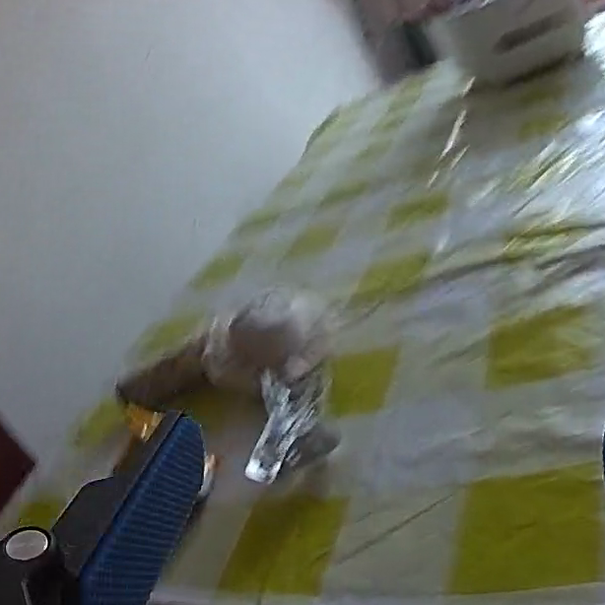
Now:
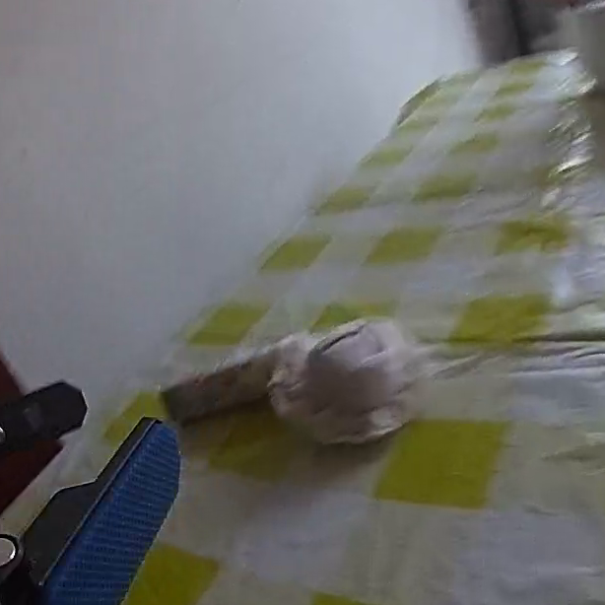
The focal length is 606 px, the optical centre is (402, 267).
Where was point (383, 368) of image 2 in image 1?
[292, 322]
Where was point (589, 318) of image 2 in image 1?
[464, 257]
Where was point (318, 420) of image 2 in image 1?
[245, 375]
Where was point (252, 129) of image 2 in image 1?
[173, 179]
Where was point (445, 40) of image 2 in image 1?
[345, 75]
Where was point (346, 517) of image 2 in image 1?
[274, 442]
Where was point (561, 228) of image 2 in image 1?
[441, 199]
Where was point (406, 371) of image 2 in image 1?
[315, 325]
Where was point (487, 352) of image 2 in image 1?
[381, 301]
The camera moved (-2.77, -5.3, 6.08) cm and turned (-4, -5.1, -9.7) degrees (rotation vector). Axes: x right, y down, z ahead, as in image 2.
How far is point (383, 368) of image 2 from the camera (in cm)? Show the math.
Same point in image 1: (292, 322)
Lens distortion: small
With the camera's turn undone = (292, 322) rotated by (4, 5.1, 9.7) degrees = (343, 265)
Shift in y = 265 − 368 = -103 px
Pixels from centre = 265 − 267 = -2 px
Depth = (focal length × move down − pixels from centre × move ahead) ÷ shift = (606 × (-5.3) − (-2) × 6.08) ÷ (-103) = (-3211.8 − (-12.16)) ÷ (-103) = -3199.64 ÷ (-103) = 31.1 cm
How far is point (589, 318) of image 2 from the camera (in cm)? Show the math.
Same point in image 1: (464, 257)
Lens distortion: too large to triangulate
Estimated depth ≈ 33.3 cm
